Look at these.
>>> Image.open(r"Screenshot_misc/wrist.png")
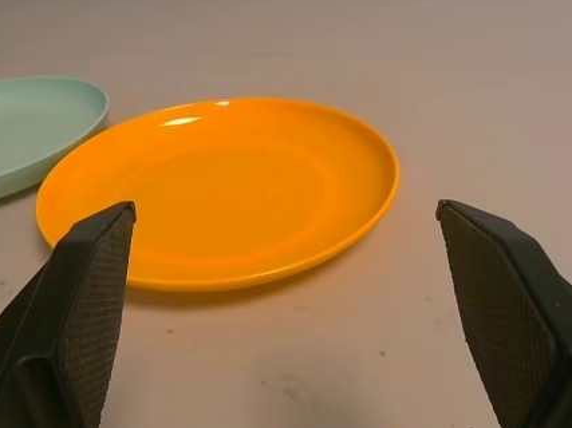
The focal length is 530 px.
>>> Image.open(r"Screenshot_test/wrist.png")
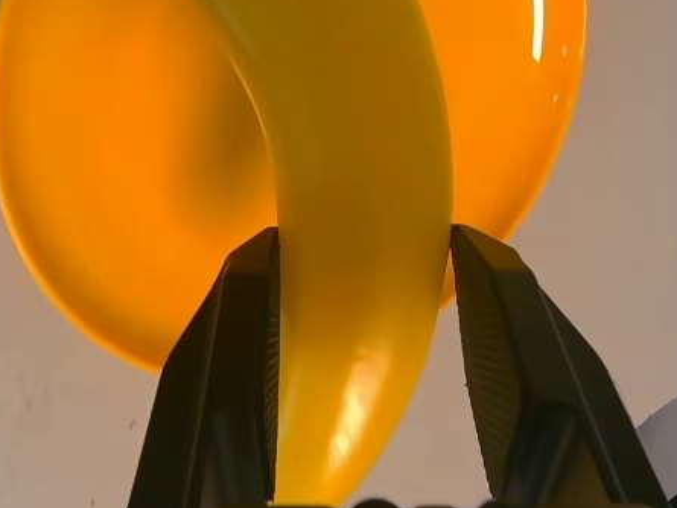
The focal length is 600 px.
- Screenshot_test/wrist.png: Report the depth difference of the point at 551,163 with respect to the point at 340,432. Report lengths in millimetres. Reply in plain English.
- About 108 millimeters further away.
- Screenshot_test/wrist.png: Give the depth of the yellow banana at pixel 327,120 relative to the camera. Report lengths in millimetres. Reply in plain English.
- Depth: 112 millimeters.
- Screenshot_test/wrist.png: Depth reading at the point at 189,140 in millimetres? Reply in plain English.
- Depth: 172 millimeters.
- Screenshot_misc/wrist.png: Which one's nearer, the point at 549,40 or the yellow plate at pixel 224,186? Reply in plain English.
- The yellow plate at pixel 224,186 is nearer the lens.
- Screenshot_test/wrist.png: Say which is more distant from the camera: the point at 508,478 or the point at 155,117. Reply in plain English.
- The point at 155,117 sits farther back.
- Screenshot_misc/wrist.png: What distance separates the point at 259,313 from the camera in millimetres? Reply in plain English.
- 228 millimeters.
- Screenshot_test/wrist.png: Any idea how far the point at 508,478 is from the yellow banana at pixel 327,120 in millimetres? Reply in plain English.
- Just about 68 millimeters.
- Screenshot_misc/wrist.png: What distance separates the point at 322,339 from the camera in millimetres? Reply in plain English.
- It's roughly 217 millimeters from the lens.
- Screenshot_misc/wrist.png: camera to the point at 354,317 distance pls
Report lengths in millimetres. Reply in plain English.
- 226 millimeters or so.
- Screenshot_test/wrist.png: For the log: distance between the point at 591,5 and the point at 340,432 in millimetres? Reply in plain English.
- 184 millimeters
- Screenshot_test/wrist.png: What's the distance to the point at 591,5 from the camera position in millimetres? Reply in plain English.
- Depth: 220 millimeters.
